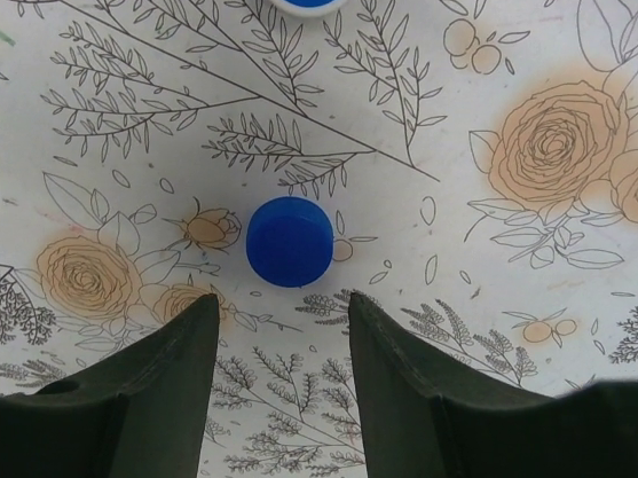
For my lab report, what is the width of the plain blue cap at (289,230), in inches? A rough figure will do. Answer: I'd say 1in.
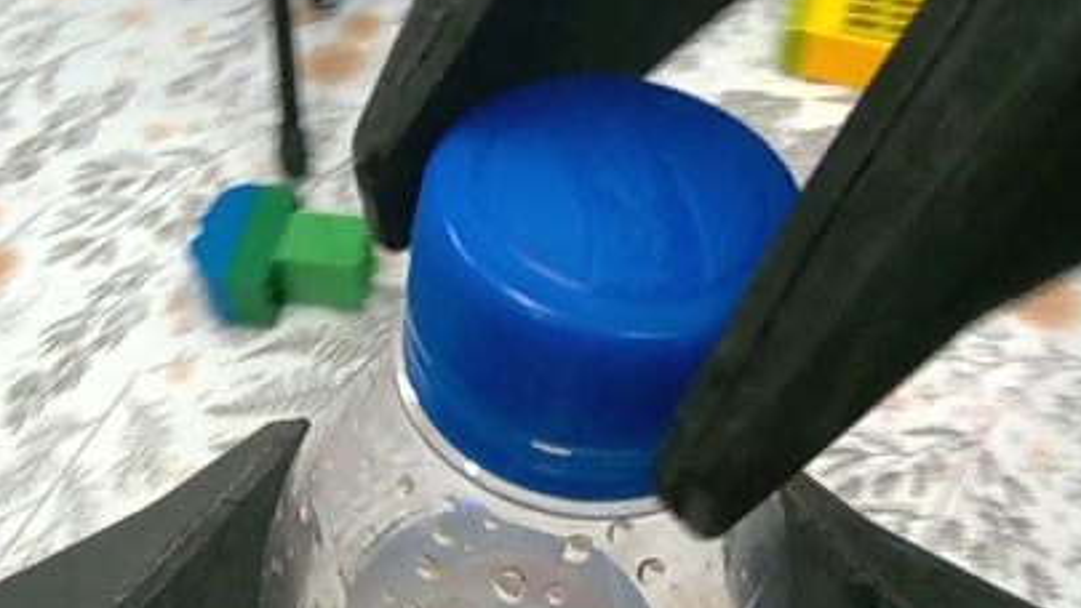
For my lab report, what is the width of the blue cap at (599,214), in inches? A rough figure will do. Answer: I'd say 1in.
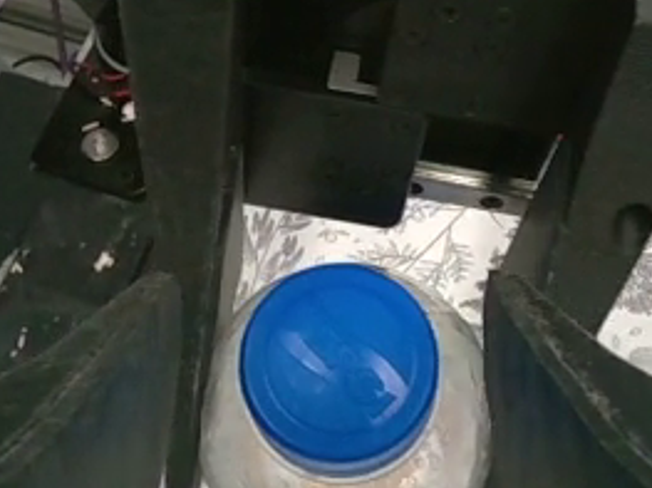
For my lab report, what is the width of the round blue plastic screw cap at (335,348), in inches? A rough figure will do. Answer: I'd say 1in.
